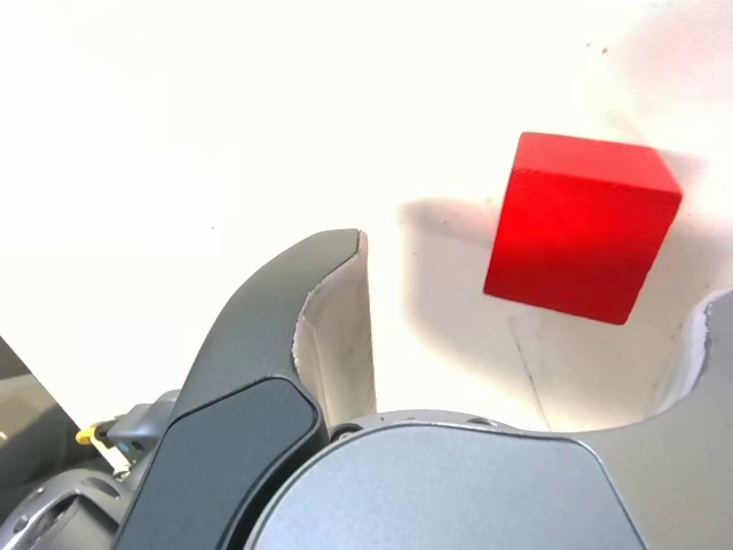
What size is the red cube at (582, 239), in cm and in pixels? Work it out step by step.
True size: about 5.4 cm
Edges: (565, 313), (606, 141)
Size in pixels = sqrt((606 - 565)^2 + (313 - 141)^2) = 177 px
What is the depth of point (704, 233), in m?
0.142
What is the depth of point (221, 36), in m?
0.165
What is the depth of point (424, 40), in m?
0.142
